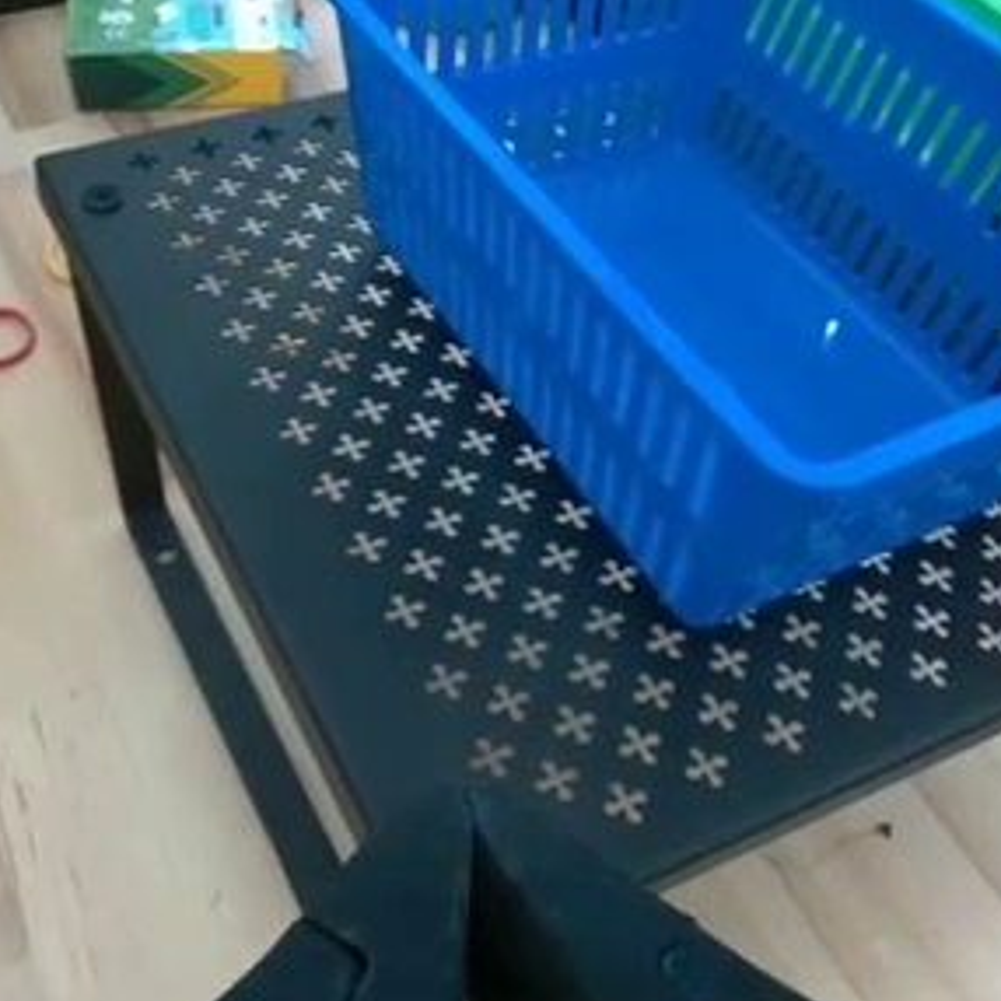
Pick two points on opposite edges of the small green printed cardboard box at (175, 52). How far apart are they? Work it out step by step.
True size ≈ 10.3 cm
Edges: (68, 52), (299, 52)
Apparent size = 299 - 68 = 231 px
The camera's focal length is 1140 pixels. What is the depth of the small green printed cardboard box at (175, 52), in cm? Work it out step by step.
Depth = focal length · true size / apparent size = 1140 · 10.3 / 231 = 50.8 cm
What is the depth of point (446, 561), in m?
0.21
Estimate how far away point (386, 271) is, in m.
0.25
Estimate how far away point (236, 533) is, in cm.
21.0
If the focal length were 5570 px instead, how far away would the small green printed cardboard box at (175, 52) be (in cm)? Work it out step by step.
Depth = focal length · true size / apparent size = 5570 · 10.3 / 231 = 248.4 cm
